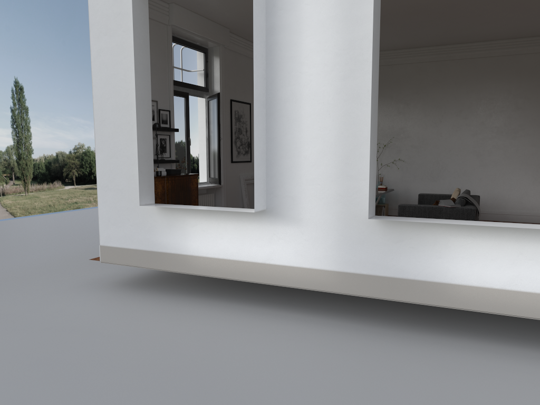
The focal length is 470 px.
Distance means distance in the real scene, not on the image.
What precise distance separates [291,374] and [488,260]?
218 cm

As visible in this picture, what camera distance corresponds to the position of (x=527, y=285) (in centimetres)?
439

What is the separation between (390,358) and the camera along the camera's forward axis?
14.5ft

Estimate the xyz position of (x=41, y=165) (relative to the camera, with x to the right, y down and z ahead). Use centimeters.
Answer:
(-468, -97, 960)

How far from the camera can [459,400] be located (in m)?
3.68

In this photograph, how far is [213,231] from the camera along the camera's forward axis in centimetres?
583

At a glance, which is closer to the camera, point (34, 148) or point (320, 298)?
point (320, 298)

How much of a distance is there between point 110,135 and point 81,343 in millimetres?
2871

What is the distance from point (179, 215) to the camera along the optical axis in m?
6.03

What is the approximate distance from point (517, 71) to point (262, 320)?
331 inches

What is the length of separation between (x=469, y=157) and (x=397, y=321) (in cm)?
669

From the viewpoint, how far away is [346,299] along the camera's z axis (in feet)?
20.4

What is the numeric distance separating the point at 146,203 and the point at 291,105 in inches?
89.6

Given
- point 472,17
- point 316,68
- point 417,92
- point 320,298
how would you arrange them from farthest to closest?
point 417,92 > point 472,17 > point 320,298 > point 316,68

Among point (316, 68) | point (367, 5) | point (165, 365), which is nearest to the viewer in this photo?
point (165, 365)

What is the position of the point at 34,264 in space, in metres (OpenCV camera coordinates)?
(-4.14, 0.92, 8.21)

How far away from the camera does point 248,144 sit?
415 inches

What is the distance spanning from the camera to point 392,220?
459cm

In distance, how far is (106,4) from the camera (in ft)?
20.2

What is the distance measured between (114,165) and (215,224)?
5.80 ft

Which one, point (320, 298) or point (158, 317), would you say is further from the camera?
point (320, 298)

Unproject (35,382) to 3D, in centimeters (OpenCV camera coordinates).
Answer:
(-200, 145, 398)
